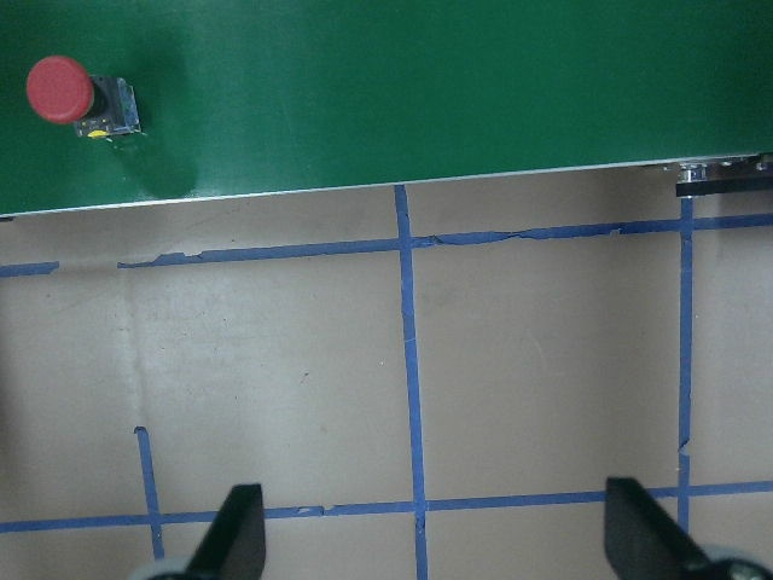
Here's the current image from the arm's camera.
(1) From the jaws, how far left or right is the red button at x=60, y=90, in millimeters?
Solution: Left: 211 millimeters.
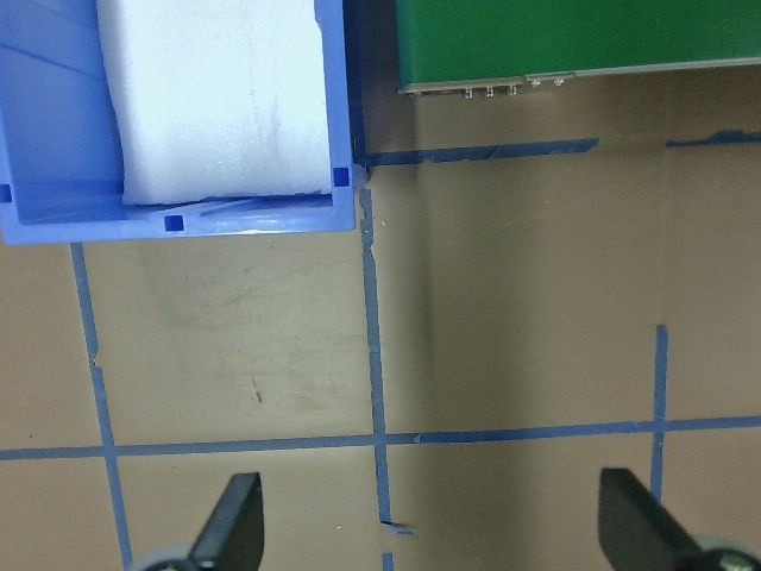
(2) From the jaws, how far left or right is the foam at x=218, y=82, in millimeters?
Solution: Left: 133 millimeters.
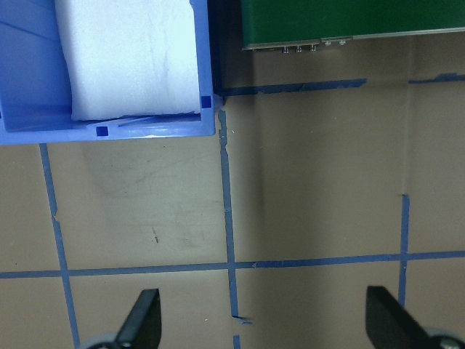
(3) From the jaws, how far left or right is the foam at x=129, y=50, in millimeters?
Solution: Left: 136 millimeters.
